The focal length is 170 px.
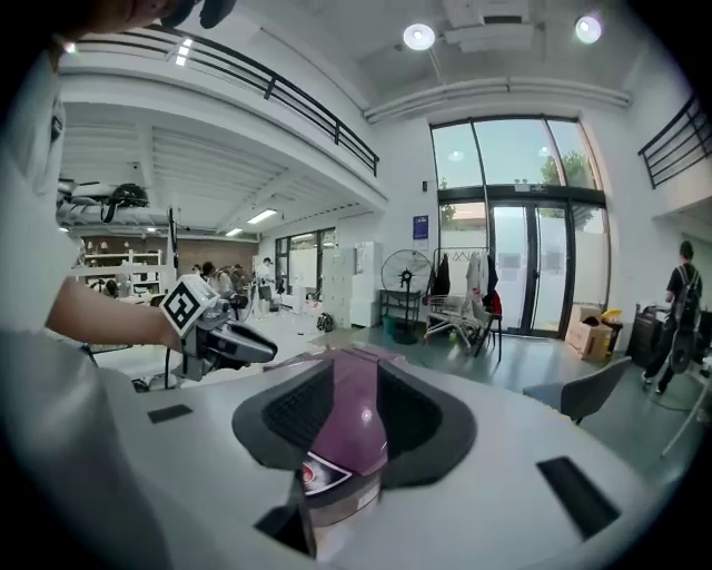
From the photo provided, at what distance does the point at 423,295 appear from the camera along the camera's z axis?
120.46 inches

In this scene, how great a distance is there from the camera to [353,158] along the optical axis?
2.249 m

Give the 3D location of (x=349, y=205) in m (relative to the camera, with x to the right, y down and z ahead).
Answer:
(-0.161, -1.821, 3.886)

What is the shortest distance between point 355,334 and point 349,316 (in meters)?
0.627

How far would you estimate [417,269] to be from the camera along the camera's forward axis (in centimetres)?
308.1

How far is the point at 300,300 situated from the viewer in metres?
4.886

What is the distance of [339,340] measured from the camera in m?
2.968

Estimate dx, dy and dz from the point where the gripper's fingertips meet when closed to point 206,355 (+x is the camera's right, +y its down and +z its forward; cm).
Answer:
(-23.4, 6.8, 9.7)

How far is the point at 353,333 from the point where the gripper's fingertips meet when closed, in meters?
3.219

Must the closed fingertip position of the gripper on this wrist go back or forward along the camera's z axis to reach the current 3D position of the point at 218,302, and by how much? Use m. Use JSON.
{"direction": "forward", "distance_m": 0.141}

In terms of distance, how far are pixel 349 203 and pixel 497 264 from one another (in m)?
3.335

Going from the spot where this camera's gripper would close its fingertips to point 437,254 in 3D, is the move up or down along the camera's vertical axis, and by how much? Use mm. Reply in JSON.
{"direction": "up", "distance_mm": 534}

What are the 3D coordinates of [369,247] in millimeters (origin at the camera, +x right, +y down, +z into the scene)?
(264, -647, 3281)

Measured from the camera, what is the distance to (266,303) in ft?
15.255

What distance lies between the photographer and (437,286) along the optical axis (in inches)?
106.83

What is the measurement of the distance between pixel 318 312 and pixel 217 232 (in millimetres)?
4410

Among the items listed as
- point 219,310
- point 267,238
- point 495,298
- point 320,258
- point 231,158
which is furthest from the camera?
point 267,238

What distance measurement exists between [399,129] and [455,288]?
12.173 feet

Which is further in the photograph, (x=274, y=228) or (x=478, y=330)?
(x=274, y=228)

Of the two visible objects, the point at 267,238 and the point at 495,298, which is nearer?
the point at 495,298

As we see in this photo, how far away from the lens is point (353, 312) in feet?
11.341

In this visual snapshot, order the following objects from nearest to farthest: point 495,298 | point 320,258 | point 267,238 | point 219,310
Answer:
point 219,310
point 495,298
point 320,258
point 267,238

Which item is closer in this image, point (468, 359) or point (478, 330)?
point (468, 359)

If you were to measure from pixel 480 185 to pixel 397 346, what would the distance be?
128.68 inches

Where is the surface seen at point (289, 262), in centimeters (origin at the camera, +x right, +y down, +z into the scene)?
(-234.2, -64.2, 566.8)

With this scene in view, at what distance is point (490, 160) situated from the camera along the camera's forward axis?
2.328 meters

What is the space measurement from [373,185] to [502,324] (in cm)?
349.9
